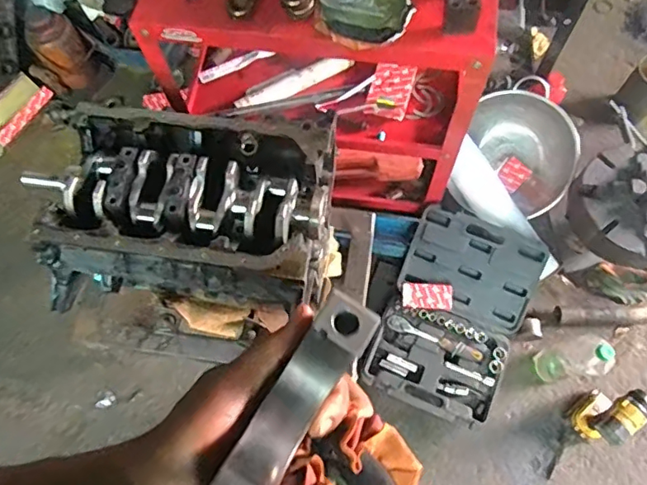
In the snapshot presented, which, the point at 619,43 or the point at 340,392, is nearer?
the point at 340,392

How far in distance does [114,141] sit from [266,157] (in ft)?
1.023

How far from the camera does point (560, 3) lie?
49.17 inches

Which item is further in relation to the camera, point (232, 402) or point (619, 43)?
point (619, 43)

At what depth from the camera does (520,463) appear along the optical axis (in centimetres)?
132.5

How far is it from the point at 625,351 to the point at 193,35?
1.328m

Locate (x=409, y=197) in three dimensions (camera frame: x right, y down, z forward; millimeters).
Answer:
(252, -131, 1542)

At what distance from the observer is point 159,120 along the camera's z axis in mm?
957

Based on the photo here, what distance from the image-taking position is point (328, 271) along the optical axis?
1188 mm

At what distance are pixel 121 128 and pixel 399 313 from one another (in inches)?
32.57

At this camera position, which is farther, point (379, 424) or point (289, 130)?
point (289, 130)

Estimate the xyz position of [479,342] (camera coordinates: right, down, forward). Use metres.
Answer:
(0.404, 0.260, 1.374)

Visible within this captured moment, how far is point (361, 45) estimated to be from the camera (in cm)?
90.3

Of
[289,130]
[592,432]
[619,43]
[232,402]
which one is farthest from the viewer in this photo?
[619,43]

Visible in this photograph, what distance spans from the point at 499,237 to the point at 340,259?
18.26 inches

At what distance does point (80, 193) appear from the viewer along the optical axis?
0.940 metres

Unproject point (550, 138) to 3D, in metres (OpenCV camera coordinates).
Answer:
(0.653, -0.300, 1.521)

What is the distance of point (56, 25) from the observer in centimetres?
161.8

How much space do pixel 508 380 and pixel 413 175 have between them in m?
0.610

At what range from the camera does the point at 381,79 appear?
1262 mm

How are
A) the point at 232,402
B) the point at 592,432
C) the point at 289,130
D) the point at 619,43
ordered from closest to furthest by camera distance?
the point at 232,402 → the point at 289,130 → the point at 592,432 → the point at 619,43

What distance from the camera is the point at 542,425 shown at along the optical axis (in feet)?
4.455

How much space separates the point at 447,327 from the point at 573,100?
0.880m
